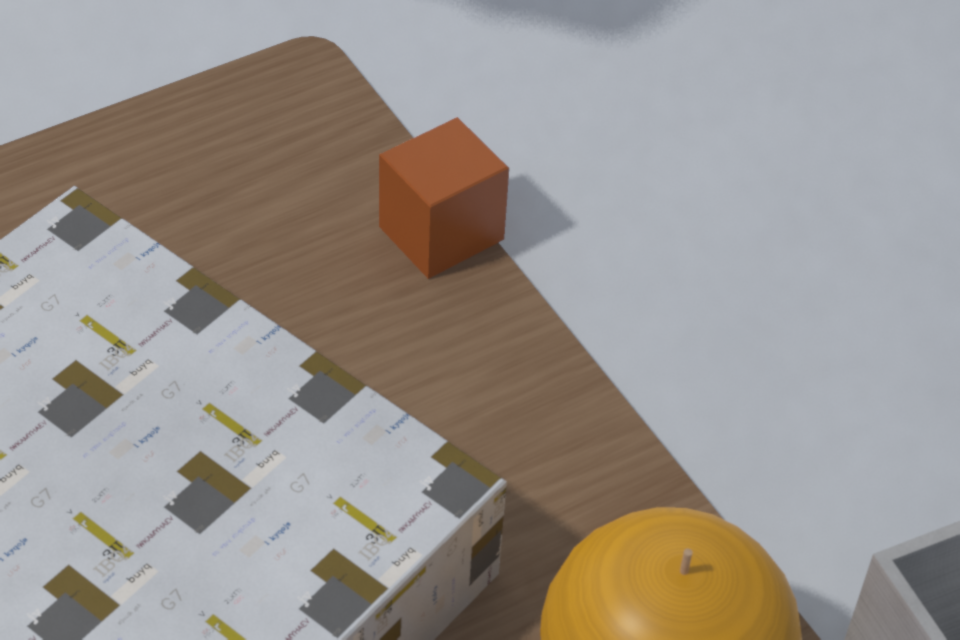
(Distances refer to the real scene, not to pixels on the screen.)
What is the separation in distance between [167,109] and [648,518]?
31.1cm

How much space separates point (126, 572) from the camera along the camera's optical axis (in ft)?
2.048

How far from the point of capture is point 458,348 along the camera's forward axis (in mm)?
759

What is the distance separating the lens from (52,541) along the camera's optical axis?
63.0 centimetres

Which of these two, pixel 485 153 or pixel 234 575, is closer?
pixel 234 575

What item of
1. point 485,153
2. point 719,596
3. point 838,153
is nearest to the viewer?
point 719,596

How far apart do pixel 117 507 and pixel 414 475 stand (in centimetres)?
9.4

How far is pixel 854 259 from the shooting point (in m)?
0.799

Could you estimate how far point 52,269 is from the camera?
0.703 meters

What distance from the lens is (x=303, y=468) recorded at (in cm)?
65.2

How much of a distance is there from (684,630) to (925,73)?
1.181 feet

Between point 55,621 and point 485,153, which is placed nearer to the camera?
point 55,621

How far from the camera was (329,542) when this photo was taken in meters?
0.634

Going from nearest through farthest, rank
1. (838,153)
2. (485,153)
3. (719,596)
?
(719,596)
(485,153)
(838,153)

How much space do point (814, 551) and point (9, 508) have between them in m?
0.274

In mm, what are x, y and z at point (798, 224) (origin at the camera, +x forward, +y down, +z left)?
(810, -38, -127)

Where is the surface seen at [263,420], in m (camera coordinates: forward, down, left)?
(0.664, 0.033, 0.071)

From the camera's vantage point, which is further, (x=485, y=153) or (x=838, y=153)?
(x=838, y=153)

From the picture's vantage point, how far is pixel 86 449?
654 millimetres

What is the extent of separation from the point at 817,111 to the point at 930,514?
0.205 metres

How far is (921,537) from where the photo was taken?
2.017ft

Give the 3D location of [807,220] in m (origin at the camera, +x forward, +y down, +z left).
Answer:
(0.812, -0.040, -0.131)

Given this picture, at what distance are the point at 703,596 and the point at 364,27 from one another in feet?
1.184
